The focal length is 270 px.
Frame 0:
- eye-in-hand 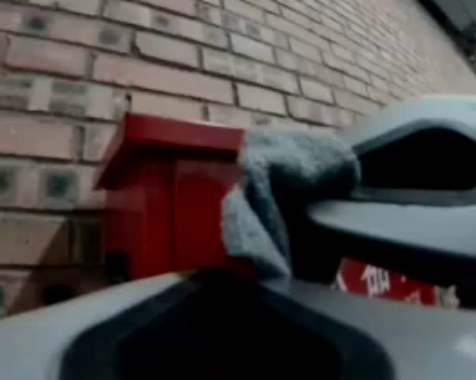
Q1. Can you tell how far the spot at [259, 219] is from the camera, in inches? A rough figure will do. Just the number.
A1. 4

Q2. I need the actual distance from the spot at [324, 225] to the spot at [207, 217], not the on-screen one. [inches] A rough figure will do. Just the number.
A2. 3

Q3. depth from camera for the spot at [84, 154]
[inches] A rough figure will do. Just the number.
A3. 12

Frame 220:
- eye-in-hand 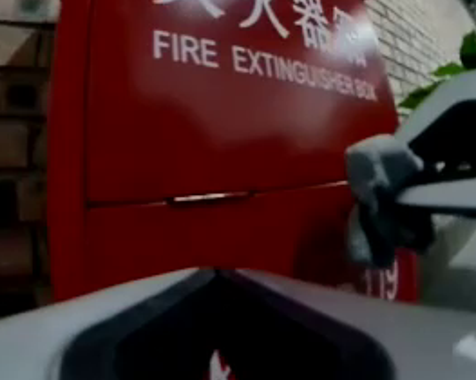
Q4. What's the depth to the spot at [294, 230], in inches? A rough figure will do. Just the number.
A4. 7

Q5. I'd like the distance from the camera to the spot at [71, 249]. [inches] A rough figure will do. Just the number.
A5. 4

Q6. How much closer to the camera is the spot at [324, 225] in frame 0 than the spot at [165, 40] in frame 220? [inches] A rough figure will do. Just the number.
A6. 1

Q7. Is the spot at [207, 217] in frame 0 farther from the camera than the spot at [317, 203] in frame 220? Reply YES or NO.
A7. NO

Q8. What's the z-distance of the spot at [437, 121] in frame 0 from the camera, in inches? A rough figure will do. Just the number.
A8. 5

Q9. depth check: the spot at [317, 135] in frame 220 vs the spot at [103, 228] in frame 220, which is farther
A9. spot at [317, 135] in frame 220

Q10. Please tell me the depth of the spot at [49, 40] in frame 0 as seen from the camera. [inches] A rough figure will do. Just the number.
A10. 11

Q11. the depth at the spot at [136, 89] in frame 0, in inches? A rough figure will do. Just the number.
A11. 14

